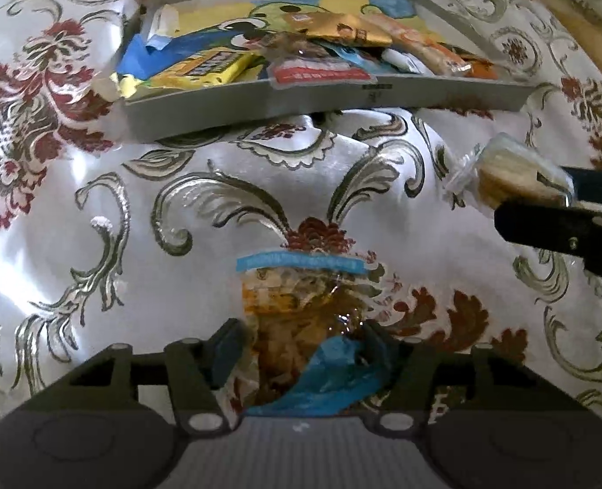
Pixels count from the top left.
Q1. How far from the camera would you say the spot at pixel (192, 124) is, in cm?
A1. Roughly 19.5 cm.

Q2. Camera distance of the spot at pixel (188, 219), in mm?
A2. It's about 159 mm away.

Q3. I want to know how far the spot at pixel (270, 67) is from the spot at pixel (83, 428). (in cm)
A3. They're about 21.3 cm apart.

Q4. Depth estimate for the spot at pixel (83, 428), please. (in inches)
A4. It's 1.9 in away.

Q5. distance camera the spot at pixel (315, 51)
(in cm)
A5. Estimated at 20.0 cm.

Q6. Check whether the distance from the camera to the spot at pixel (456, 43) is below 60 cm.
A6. Yep

